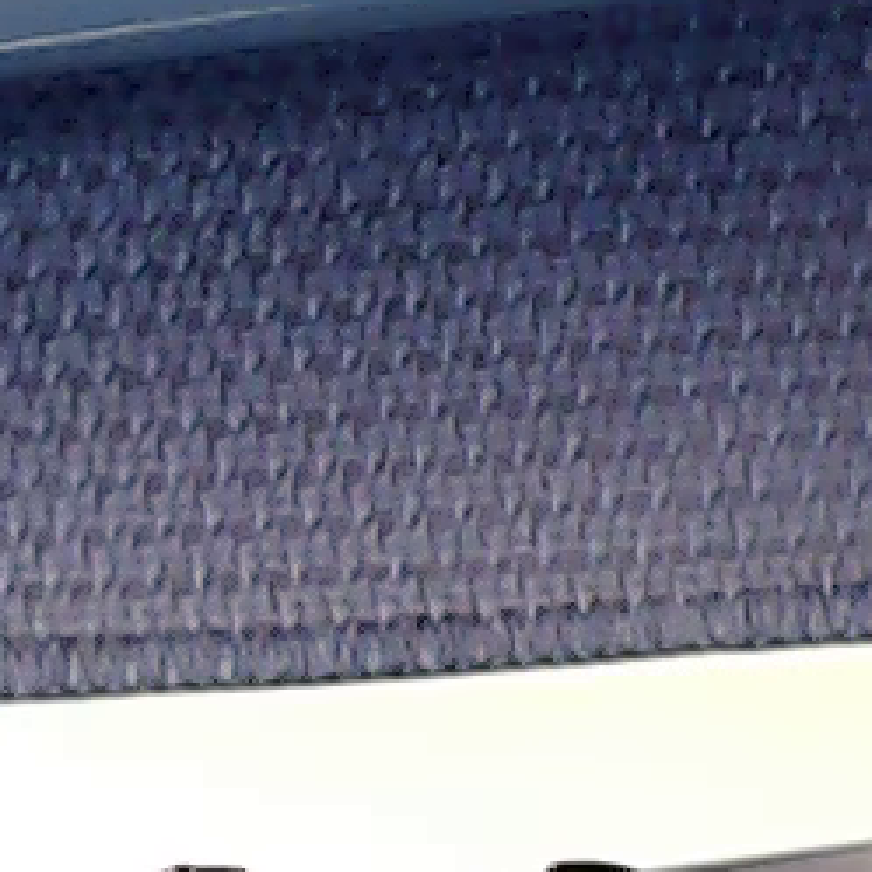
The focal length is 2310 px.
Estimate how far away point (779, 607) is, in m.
0.313
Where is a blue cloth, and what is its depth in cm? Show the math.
Pixel: (260, 337)
Opposite edges: (241, 52), (283, 681)
Span in pixels = sqrt((283 - 241)^2 + (681 - 52)^2) = 630 px
Physical span: about 8.7 cm
Depth = focal length * physical span / span in pixels = 2310 * 8.7 / 630 = 31.9 cm
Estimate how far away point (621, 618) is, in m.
0.315
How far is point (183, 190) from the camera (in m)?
0.314
